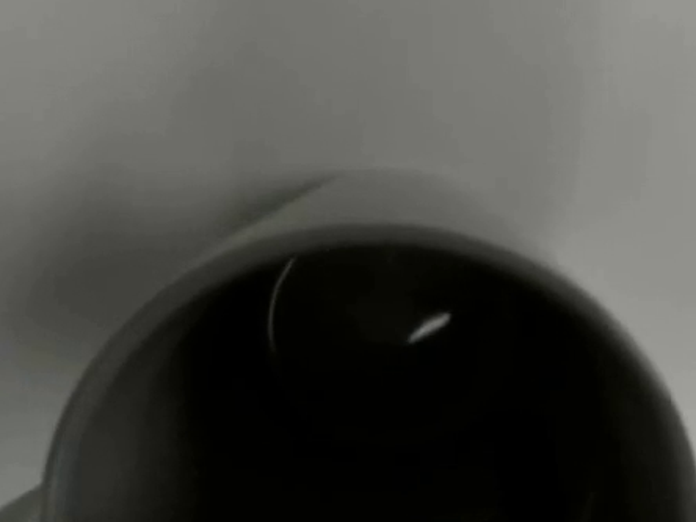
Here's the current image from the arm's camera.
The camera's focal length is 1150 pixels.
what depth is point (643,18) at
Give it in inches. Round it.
~10 in.
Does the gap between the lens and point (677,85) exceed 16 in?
No.
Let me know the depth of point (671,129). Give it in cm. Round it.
~25 cm.
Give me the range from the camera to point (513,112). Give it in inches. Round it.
~10 in.
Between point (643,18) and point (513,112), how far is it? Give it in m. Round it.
~0.03 m.
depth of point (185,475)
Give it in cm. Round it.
~19 cm.
